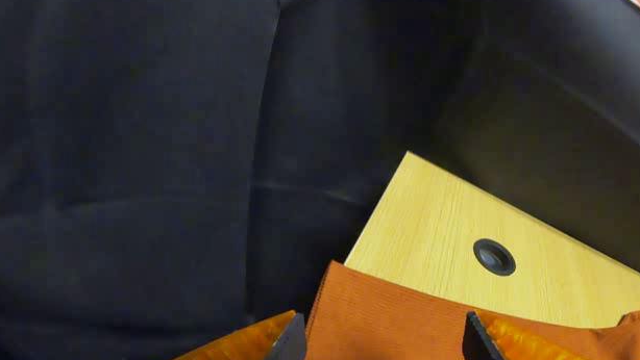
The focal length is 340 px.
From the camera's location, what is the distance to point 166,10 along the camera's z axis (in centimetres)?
24.3

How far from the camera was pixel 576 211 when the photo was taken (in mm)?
333

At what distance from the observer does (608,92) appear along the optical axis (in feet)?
0.767

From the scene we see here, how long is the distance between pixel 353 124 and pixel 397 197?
0.443ft

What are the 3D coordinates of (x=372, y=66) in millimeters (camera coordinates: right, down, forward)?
(55, -147, 354)

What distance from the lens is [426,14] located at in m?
0.292

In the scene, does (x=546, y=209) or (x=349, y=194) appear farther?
(x=349, y=194)

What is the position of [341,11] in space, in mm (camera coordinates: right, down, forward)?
(14, -208, 321)

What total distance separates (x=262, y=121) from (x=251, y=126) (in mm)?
20

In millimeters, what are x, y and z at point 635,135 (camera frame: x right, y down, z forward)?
(336, -59, 237)

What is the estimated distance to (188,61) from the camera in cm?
29.3

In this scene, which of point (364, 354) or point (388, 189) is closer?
point (364, 354)

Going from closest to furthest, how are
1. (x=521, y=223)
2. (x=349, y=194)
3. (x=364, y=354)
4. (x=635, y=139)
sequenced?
(x=364, y=354) < (x=635, y=139) < (x=521, y=223) < (x=349, y=194)

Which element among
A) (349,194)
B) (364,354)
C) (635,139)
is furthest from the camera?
(349,194)

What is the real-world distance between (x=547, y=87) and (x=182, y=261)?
1.681 feet

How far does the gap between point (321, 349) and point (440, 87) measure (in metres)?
0.311

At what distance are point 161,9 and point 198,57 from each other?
73 millimetres

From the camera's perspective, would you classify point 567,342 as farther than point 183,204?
No

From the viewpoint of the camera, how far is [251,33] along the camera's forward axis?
0.314m

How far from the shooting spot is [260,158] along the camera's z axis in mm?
433

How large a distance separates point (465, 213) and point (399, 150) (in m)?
0.131

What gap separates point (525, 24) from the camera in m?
0.245

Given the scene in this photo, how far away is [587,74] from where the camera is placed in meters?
0.237
